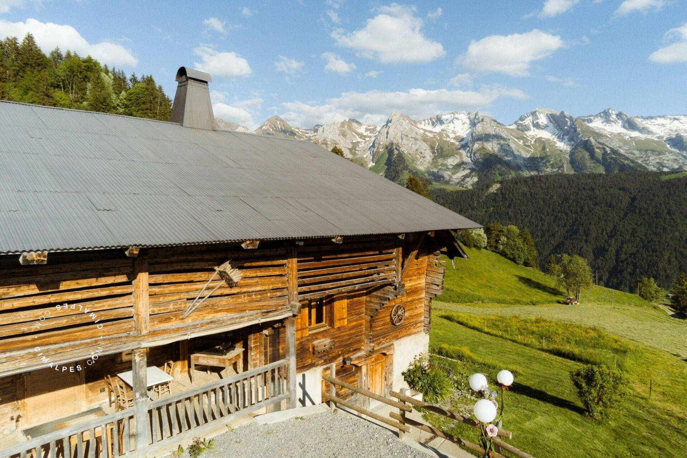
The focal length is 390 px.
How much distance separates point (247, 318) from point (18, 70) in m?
92.7

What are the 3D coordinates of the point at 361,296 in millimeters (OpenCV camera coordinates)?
(670, 2488, 14555)

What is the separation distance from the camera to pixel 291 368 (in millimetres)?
10242

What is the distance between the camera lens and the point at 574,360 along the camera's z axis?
3123 cm

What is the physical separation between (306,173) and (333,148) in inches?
1734

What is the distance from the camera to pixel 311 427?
988 cm

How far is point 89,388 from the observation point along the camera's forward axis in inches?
427

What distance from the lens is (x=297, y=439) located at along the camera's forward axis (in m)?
9.17

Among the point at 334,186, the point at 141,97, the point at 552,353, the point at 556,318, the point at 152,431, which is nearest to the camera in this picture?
the point at 152,431

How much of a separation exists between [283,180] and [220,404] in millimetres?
6585

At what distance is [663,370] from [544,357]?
360 inches

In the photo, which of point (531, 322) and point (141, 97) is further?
point (141, 97)

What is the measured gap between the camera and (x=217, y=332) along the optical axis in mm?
8297

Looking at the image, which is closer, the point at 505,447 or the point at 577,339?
the point at 505,447

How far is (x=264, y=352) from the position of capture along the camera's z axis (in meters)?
11.5

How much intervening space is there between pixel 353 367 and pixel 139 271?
9.48 metres

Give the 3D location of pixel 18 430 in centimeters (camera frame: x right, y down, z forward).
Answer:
(-796, 495, 962)

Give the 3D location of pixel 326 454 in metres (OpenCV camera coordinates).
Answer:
(-0.38, 5.00, 8.70)

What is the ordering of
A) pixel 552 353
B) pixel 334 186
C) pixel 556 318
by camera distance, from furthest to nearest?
pixel 556 318 > pixel 552 353 > pixel 334 186

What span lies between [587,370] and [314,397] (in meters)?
15.1

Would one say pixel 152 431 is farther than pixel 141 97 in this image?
No

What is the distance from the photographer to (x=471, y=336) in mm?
35656

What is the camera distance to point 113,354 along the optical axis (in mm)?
11188
